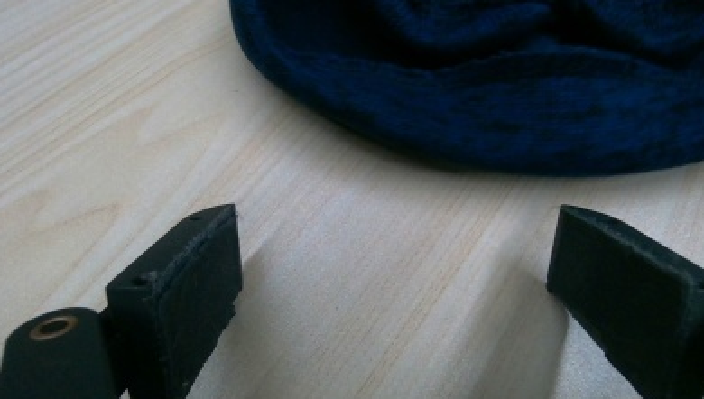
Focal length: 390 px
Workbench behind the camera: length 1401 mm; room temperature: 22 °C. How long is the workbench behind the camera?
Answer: The workbench behind the camera is 1401 mm long.
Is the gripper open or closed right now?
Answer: It's open
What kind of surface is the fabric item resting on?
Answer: It is resting on a pale surface with a wood-grain pattern.
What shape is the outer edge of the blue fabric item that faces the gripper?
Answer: Smoothly curved
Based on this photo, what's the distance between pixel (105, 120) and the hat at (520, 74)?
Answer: 0.136 meters
